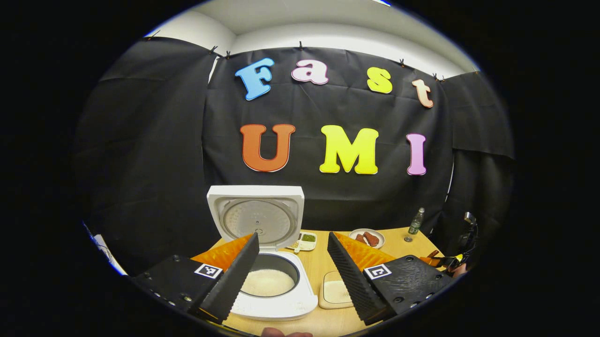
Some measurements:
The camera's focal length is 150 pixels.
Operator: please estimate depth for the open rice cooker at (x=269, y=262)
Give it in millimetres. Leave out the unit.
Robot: 382
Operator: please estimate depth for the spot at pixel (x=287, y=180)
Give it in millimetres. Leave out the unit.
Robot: 818
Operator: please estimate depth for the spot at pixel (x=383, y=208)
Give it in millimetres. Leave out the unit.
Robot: 781
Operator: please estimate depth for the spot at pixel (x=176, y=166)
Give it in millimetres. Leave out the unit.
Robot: 600
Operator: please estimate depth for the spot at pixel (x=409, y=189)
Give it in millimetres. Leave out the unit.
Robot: 736
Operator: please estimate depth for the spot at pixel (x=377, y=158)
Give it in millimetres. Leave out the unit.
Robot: 768
